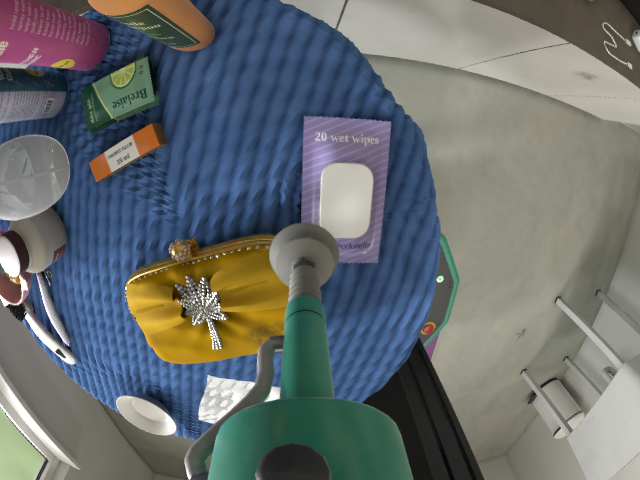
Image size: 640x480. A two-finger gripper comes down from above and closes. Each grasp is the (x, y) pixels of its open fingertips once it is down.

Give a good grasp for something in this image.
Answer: [[122, 131], [137, 172]]

